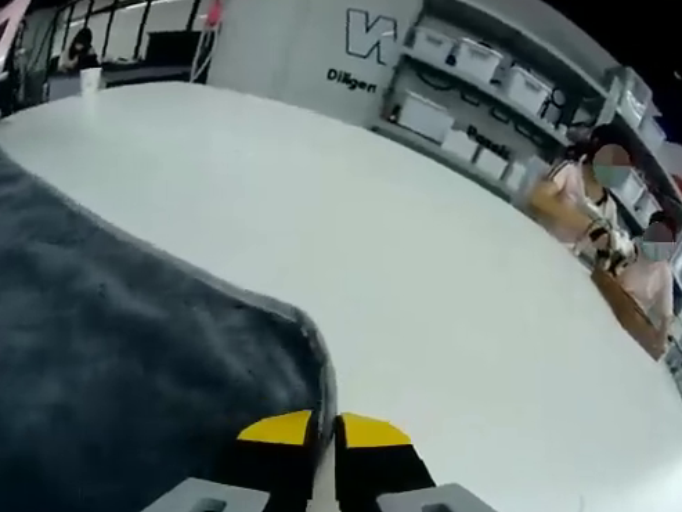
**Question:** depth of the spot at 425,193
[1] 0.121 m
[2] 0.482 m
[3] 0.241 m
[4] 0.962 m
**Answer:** 2

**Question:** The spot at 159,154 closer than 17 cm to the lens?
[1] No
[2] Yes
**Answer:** 1

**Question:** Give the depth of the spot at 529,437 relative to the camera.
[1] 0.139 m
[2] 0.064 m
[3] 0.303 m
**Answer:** 1

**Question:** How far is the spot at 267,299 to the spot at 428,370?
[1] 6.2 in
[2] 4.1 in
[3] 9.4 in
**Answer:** 2

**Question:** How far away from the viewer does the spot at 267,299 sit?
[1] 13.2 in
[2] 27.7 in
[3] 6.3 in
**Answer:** 3

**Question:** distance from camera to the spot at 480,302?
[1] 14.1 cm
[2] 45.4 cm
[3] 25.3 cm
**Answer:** 3

